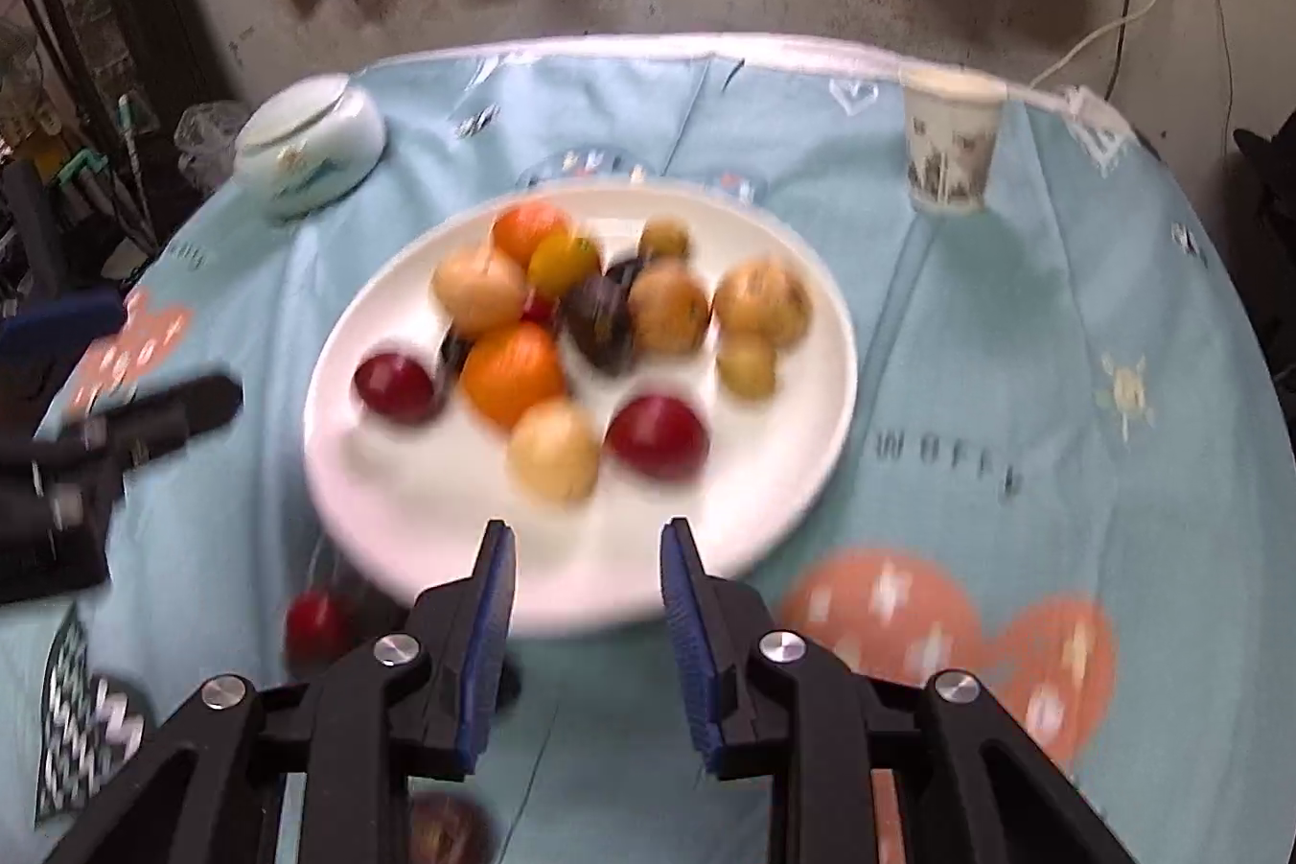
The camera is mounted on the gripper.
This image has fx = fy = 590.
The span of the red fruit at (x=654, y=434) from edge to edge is 0.039 m.
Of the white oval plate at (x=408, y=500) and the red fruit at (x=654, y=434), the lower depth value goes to the red fruit.
